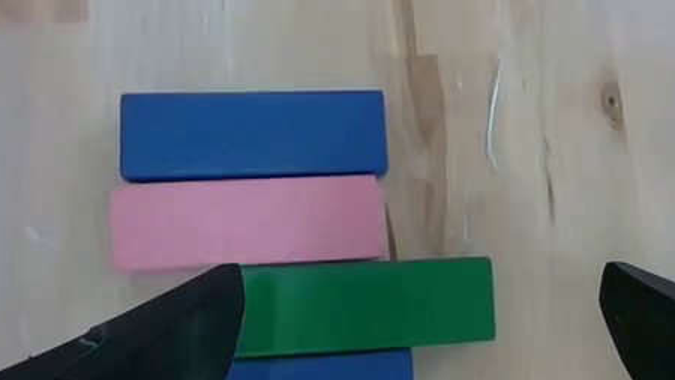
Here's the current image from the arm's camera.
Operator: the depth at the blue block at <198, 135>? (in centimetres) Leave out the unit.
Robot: 13.6
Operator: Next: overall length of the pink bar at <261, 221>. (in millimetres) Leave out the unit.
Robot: 74
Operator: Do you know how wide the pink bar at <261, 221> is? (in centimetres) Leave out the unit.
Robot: 2.3
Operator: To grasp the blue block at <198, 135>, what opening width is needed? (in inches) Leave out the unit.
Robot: 0.9
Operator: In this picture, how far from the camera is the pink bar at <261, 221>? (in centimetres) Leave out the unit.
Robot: 13.6
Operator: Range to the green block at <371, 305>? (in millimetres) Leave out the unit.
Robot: 136
